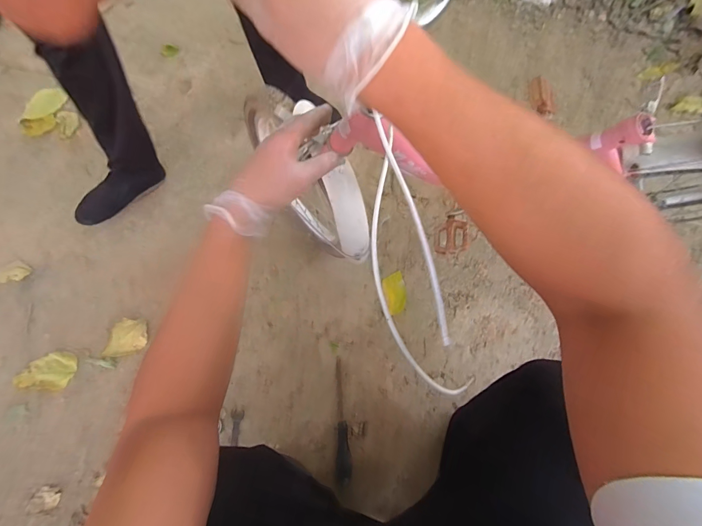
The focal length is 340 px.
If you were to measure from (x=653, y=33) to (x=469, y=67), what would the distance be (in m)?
0.594

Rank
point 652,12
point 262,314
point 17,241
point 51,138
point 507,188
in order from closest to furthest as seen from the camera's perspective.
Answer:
1. point 507,188
2. point 262,314
3. point 17,241
4. point 51,138
5. point 652,12

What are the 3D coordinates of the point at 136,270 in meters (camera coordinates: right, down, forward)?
(-0.574, 0.022, 0.887)

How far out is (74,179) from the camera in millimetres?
980

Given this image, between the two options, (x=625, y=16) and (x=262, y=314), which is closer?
(x=262, y=314)

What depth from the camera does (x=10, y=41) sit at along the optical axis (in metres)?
1.247

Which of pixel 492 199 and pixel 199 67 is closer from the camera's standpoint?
pixel 492 199

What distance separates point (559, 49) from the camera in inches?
44.69

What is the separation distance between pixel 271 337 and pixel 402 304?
0.326 metres

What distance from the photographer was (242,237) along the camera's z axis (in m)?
0.341

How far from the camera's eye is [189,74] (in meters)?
1.142

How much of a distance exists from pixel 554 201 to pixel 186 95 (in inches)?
48.12

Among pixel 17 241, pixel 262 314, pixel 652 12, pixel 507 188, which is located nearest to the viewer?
pixel 507 188

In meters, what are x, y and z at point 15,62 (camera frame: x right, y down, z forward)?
(-1.217, -0.725, 1.212)

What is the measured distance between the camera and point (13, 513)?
2.249 ft

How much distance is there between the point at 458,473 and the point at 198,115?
1.150 m

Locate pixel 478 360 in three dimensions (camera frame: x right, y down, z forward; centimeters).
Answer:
(29.2, 22.6, 78.8)

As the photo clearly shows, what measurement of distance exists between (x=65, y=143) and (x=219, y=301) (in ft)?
3.626

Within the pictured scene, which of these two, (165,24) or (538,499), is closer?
(538,499)

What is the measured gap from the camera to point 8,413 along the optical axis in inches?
29.73

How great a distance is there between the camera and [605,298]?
20.3cm

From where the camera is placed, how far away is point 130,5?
1.245 metres

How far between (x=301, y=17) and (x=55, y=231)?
3.510 feet
